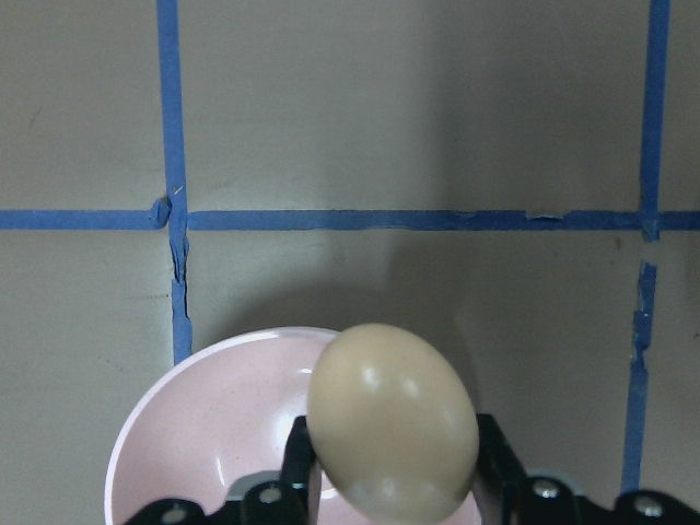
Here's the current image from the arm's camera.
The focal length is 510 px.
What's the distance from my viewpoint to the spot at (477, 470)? Roughly 14.1 cm.
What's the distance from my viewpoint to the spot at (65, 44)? Roughly 24.6 cm.
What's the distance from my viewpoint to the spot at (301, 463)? Roughly 12.8 cm.
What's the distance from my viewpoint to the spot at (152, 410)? Roughly 21.2 cm.
